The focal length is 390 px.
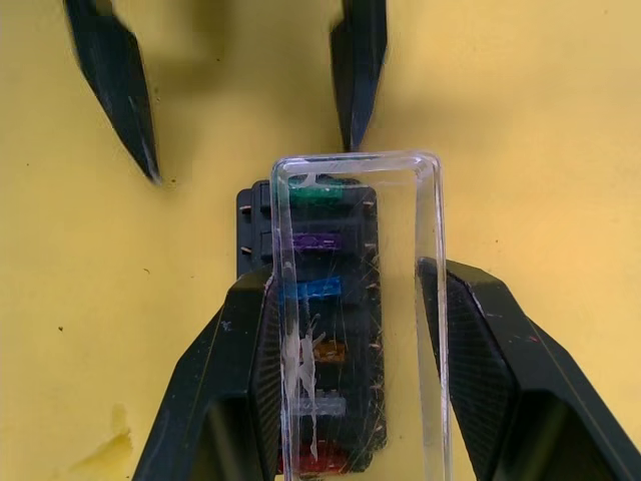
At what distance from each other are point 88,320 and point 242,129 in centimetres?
9.4

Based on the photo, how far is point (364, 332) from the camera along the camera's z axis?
0.356 ft

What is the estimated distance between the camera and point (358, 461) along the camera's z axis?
0.104 m

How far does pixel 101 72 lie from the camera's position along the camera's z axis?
0.421ft

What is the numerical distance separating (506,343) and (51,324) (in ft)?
0.506

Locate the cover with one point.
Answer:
[361,312]

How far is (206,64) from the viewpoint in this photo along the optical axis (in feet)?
0.537

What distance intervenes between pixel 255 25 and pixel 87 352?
14.8 centimetres

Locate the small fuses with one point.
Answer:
(331, 352)

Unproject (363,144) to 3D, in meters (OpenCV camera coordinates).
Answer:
(0.017, -0.037, 0.161)

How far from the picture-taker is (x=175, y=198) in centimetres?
15.3

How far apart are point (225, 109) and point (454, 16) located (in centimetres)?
11.2

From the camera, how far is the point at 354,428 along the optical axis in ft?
0.334

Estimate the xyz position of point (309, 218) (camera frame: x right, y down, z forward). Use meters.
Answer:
(-0.003, -0.005, 0.108)

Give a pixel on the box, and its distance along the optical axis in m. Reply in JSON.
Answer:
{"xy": [251, 225], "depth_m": 0.141}

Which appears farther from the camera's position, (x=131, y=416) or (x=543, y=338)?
(x=131, y=416)

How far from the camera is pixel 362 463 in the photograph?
105 mm

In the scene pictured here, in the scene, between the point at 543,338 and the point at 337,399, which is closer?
the point at 543,338

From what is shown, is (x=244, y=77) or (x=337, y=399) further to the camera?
(x=244, y=77)

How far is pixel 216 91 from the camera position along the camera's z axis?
162 mm
